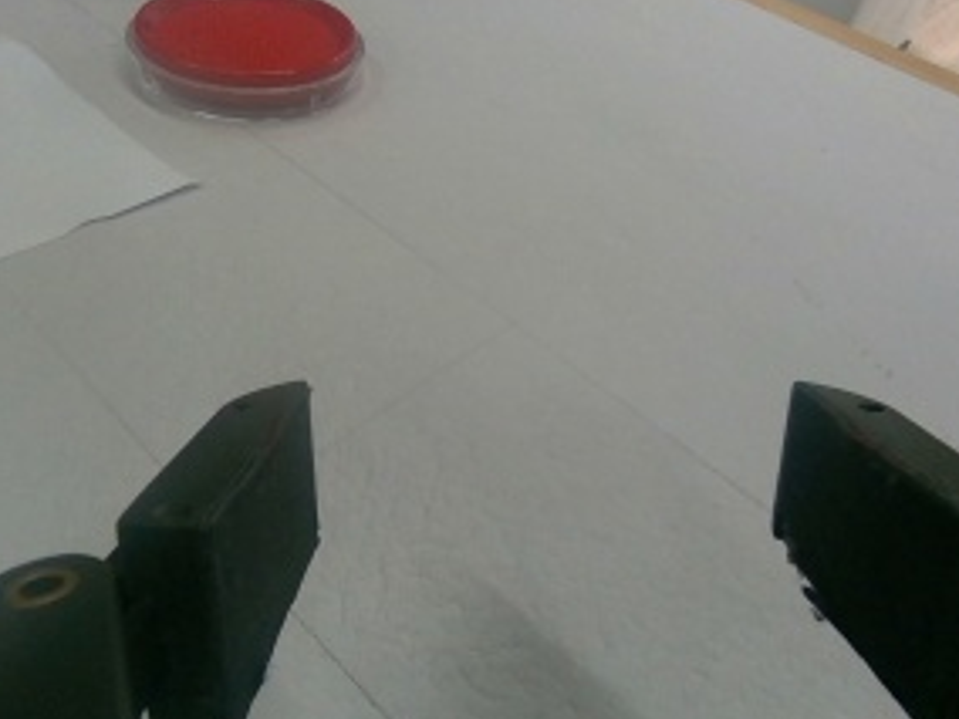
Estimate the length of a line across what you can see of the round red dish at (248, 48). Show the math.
True size ≈ 7.3 cm
Edge pixels: (133, 50), (359, 50)
Size in the image = 359 − 133 = 226 px
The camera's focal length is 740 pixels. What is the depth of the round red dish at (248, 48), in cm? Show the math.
Depth = focal length × true size / size in the image = 740 × 7.3 / 226 = 23.9 cm
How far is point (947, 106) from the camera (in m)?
0.34
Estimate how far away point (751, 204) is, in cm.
25.3
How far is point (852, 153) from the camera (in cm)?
29.0
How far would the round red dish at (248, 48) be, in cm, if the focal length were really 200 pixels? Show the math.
Depth = focal length × true size / size in the image = 200 × 7.3 / 226 = 6.5 cm
